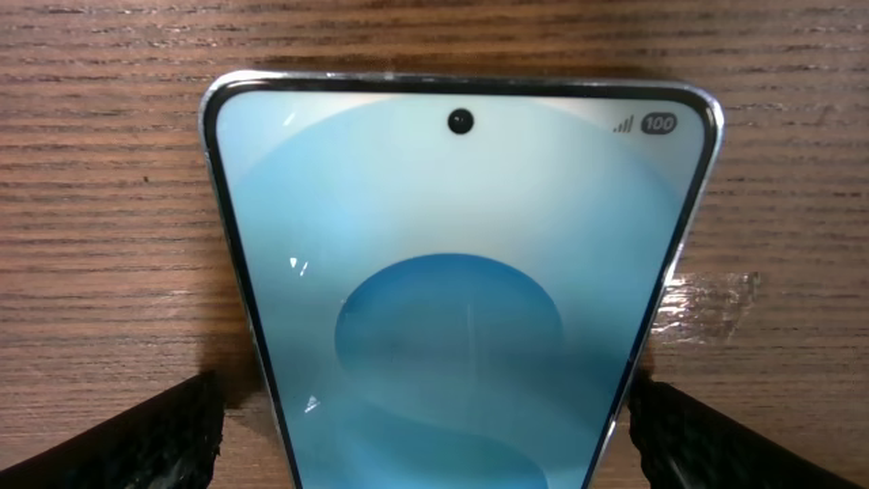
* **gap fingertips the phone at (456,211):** 0.048 metres
